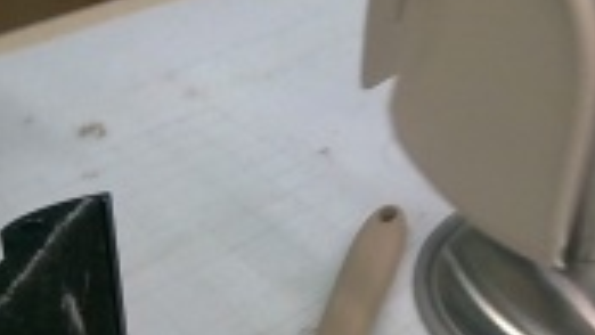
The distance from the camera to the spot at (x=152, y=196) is 42 cm.
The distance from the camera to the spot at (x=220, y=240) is 37 cm.
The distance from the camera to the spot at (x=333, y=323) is 29 cm.
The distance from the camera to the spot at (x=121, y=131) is 48 cm.
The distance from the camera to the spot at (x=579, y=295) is 30 cm.
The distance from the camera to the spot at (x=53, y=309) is 8 cm.
